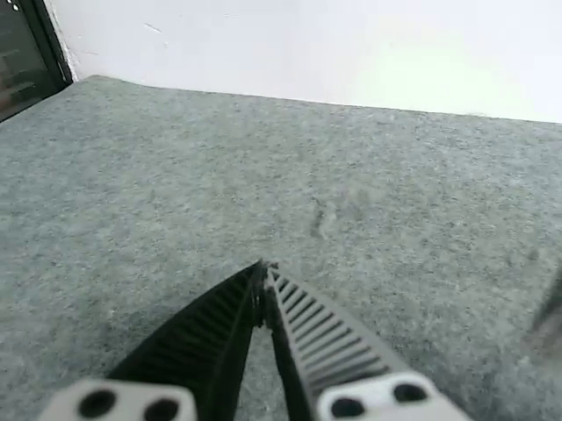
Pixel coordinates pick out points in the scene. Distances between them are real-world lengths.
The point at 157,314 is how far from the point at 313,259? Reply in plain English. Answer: The 3D distance between the point at 313,259 and the point at 157,314 comes to 9.6 centimeters.
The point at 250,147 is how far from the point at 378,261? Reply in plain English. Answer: The 3D distance between the point at 378,261 and the point at 250,147 comes to 15.6 centimeters.
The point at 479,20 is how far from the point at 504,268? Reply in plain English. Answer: The 3D distance between the point at 504,268 and the point at 479,20 comes to 21.7 centimeters.
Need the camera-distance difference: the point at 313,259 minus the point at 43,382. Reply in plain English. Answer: In this image, the point at 313,259 is behind the point at 43,382 by roughly 5.8 centimeters.
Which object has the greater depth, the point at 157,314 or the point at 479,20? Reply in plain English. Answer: Comparing how far the point at 157,314 and the point at 479,20 are from the camera, the farther is the point at 479,20.
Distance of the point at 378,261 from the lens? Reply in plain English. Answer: In camera coordinates, the point at 378,261 has a depth of 24.5 centimeters.
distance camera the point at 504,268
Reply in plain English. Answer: From the lens, the point at 504,268 is about 24.1 centimeters away.
